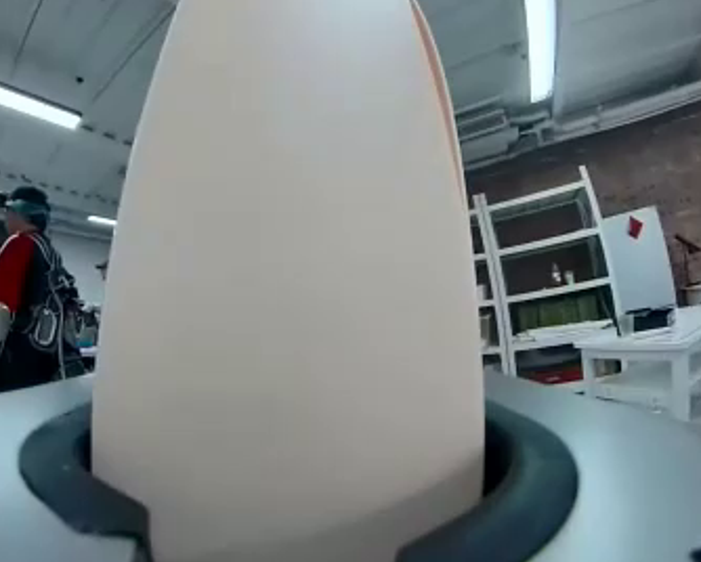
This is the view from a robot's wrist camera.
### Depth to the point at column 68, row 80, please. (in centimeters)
151.4

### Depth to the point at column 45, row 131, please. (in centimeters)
202.9

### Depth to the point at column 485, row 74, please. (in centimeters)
233.5

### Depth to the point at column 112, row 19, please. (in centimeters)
116.4

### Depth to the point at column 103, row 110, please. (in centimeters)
197.6

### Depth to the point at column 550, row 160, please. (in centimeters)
312.3

